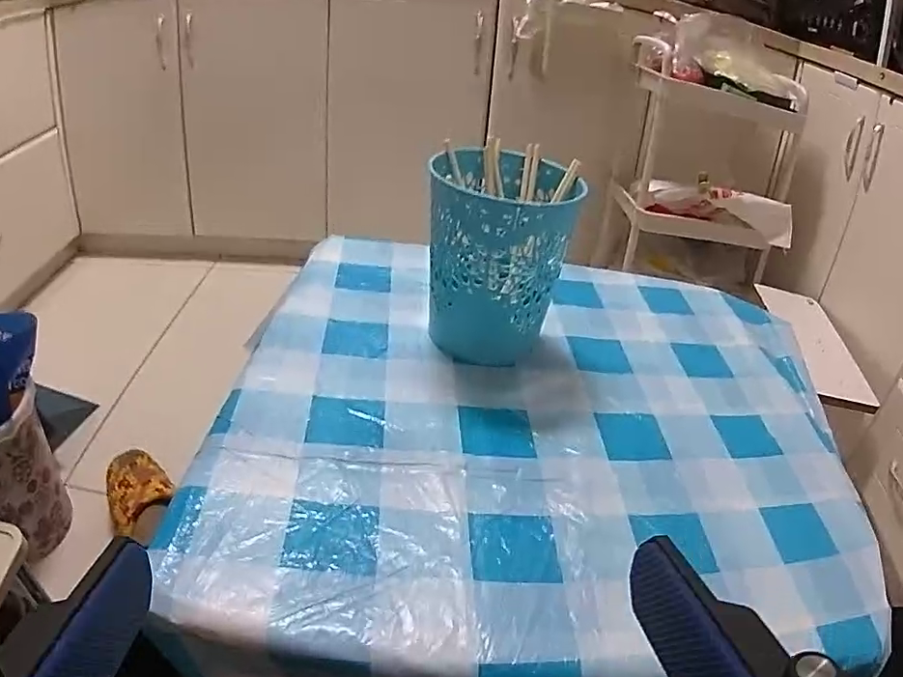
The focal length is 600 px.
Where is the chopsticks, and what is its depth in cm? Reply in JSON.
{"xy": [526, 174], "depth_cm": 49.9}
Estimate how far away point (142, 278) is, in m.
1.465
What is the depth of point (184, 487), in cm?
37.4
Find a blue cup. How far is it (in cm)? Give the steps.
Location: (503, 261)
Edge pixels: (429, 254), (566, 254)
Apparent size = 566 - 429 = 137 px
True size ≈ 11.1 cm
Depth = focal length * true size / apparent size = 600 * 11.1 / 137 = 48.6 cm
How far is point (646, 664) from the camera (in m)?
0.281
